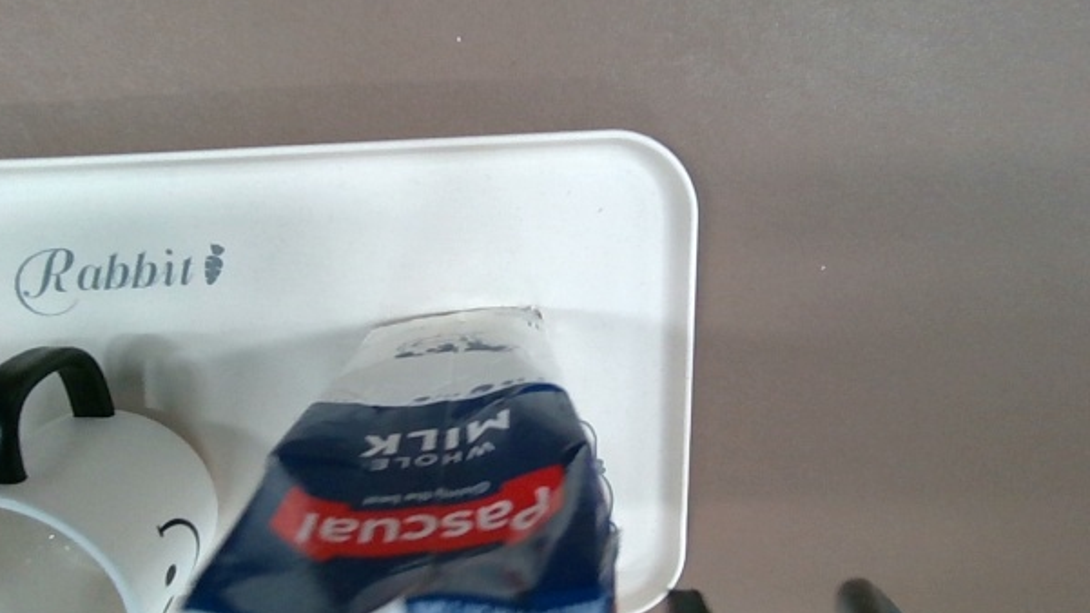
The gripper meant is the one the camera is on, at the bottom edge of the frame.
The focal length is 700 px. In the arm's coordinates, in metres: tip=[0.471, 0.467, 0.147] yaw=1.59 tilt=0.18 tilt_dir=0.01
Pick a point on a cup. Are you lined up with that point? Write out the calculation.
Cup: at (60, 564)
Going straight down, the gripper lands at: (485, 393)
Error right in the image ≈ -0.174 m
Error up in the image ≈ -0.060 m
Image right, in the arm's axes = (cos(yaw), sin(yaw)) = (cos(1.59), sin(1.59)) = (-0.019, 1.000)
Image up, in the arm's axes = (-sin(yaw), cos(yaw)) = (-1.000, -0.019)
Move = error right × image right + error up × image up = -0.174 × (-0.019, 1.000) + (-0.060) × (-1.000, -0.019) = (0.063, -0.173) m
Target = tip + move = (0.471, 0.467) + (0.063, -0.173) = (0.534, 0.294) m
Length of the move = √(0.063² + (-0.173)²) = 0.184 m
Lined up (within 0.02 m)? 0.184 ≥ 0.02, so no
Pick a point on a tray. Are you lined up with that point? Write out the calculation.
Tray: at (222, 280)
Going straight down, the gripper lands at: (485, 393)
Error right in the image ≈ -0.103 m
Error up in the image ≈ 0.052 m
Image right, in the arm's axes = (cos(yaw), sin(yaw)) = (cos(1.59), sin(1.59)) = (-0.019, 1.000)
Image up, in the arm's axes = (-sin(yaw), cos(yaw)) = (-1.000, -0.019)
Move = error right × image right + error up × image up = -0.103 × (-0.019, 1.000) + 0.052 × (-1.000, -0.019) = (-0.050, -0.104) m
Target = tip + move = (0.471, 0.467) + (-0.050, -0.104) = (0.421, 0.363) m
Length of the move = √((-0.050)² + (-0.104)²) = 0.115 m
Lined up (within 0.02 m)? 0.115 ≥ 0.02, so no
